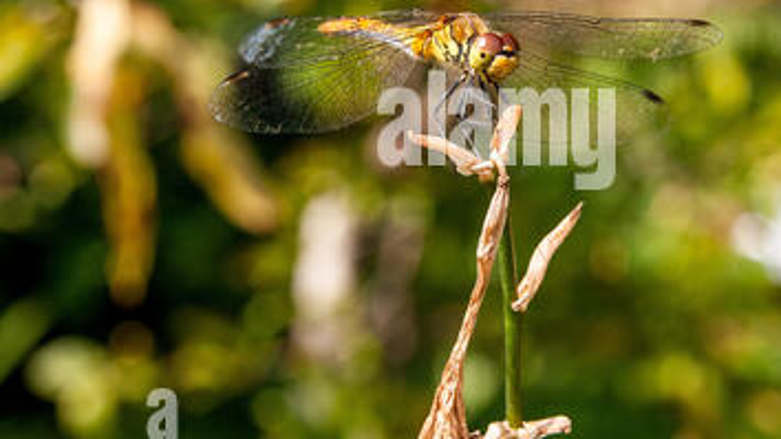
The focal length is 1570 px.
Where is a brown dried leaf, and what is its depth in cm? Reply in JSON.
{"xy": [543, 259], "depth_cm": 15.5}
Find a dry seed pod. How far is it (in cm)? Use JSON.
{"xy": [448, 391], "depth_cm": 15.7}
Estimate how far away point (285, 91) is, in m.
0.220
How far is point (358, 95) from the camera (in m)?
0.217
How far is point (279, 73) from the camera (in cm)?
22.2
